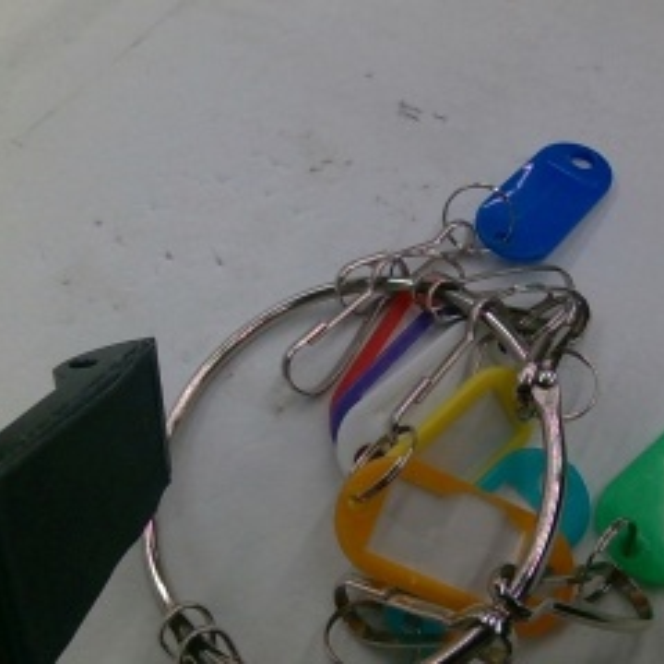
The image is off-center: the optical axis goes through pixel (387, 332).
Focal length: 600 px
Using the camera axes x right, y up, z backward, what are the x, y, z coordinates of the blue tag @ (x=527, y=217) in centimeters?

(3.5, 2.9, -15.2)

